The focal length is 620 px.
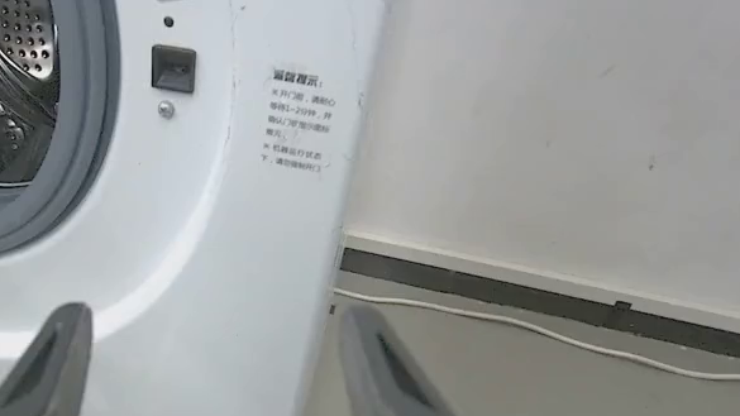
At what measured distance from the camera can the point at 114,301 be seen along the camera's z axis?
399mm

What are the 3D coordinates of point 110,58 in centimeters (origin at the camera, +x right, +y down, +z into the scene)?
(-13.9, -8.3, 33.7)

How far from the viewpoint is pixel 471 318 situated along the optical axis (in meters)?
0.932

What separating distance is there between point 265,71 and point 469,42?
0.535 meters

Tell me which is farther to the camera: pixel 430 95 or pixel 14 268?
pixel 430 95

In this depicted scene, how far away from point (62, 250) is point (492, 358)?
0.635 meters

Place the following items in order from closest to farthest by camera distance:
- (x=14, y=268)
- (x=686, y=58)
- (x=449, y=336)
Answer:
1. (x=14, y=268)
2. (x=686, y=58)
3. (x=449, y=336)

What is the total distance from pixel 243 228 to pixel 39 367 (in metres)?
0.260

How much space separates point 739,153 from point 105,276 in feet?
2.406

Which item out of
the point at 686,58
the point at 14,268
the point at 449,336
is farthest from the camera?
the point at 449,336

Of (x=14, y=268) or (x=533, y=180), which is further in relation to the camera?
(x=533, y=180)

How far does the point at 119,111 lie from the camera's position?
13.60 inches

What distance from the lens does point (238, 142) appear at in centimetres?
32.4

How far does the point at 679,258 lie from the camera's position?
89.2 centimetres

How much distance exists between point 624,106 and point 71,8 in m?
0.662

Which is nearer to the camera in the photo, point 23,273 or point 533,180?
point 23,273

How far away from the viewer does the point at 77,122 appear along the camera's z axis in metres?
0.343

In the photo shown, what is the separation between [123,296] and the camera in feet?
1.298

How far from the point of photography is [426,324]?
0.909 m

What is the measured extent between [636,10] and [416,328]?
428mm

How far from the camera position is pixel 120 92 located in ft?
1.117

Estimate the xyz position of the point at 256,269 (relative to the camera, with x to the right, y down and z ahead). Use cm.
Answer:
(-6.4, 3.3, 35.7)

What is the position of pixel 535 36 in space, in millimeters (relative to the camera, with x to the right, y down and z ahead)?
(171, -182, 800)
